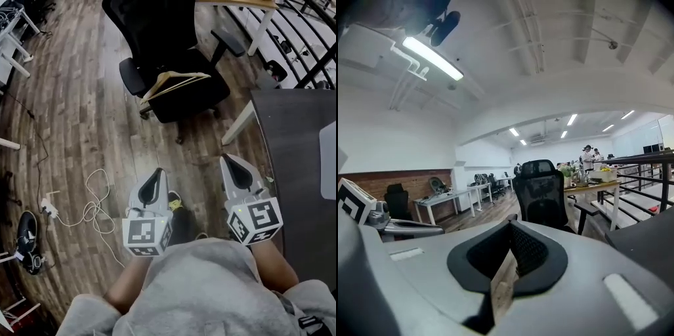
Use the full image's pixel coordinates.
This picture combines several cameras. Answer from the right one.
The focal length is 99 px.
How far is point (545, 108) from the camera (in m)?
1.973
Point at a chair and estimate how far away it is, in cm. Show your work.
Pixel: (540, 191)
Opposite edges: (517, 200), (564, 193)
Apparent size = sqrt((564 - 517)^2 + (200 - 193)^2) = 48 px
Real size: about 47.1 cm
Distance from the camera = focal length * real size / apparent size = 99 * 47.1 / 48 = 97.1 cm
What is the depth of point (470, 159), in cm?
350.7
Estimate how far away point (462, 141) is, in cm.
274.1
